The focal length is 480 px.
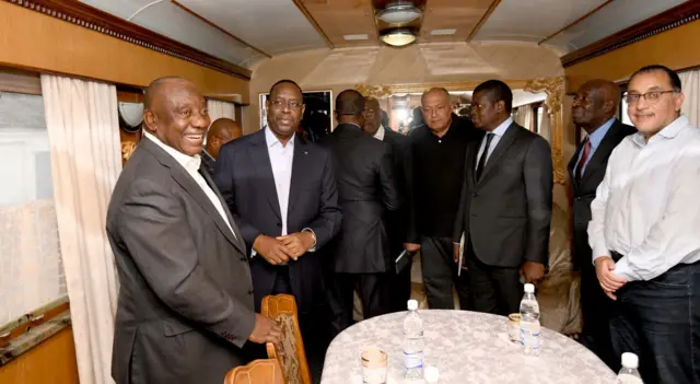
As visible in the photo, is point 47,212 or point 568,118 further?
point 568,118

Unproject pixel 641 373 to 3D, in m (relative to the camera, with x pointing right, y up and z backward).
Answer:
(1.39, -0.87, -2.29)

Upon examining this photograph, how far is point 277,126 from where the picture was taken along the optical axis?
264 centimetres

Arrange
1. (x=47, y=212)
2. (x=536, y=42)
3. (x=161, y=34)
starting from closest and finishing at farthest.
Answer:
(x=47, y=212)
(x=161, y=34)
(x=536, y=42)

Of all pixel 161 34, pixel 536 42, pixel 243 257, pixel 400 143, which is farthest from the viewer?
pixel 536 42

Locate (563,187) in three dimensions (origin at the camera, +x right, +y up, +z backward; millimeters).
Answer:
(2308, 47, -5176)

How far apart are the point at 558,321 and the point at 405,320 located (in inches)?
87.1

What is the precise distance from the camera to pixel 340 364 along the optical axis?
164 cm

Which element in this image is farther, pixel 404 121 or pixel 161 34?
pixel 404 121

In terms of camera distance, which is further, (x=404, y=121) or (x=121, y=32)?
(x=404, y=121)

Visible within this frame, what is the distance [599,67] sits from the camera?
420 centimetres

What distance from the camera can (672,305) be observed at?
207 centimetres

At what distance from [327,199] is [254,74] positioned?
10.8 feet

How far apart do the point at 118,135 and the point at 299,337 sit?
6.47 ft

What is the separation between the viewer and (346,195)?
3205 mm

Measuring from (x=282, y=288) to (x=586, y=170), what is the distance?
2.08 metres

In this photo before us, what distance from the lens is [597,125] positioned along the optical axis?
11.1 feet

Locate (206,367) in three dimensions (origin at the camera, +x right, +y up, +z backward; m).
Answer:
(-0.52, -0.64, -1.75)

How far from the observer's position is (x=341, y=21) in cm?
404

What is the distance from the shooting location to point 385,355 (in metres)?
1.42

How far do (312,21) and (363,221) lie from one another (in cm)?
185

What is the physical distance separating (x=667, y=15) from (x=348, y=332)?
9.31ft

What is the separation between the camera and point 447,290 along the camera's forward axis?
3314 mm
